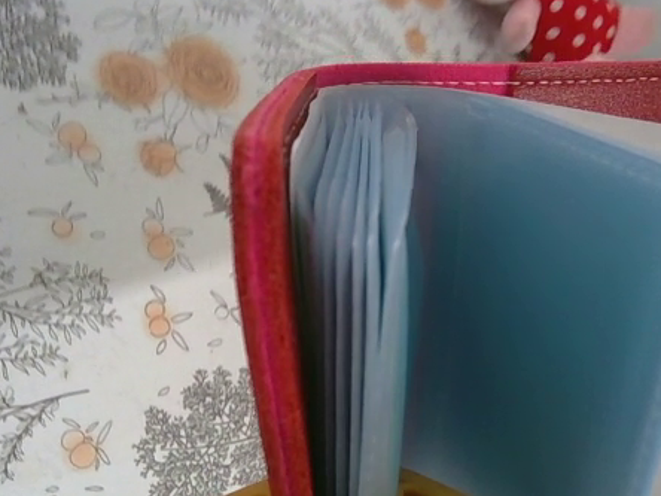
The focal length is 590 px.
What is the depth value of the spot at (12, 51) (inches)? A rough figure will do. About 10 in from the camera.
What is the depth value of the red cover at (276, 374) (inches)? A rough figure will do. About 2 in from the camera.
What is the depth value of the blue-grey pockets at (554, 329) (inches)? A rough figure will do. About 3 in from the camera.
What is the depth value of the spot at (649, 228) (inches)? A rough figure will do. About 3 in from the camera.
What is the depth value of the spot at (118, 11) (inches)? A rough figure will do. About 11 in from the camera.
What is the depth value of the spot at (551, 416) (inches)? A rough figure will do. About 3 in from the camera.
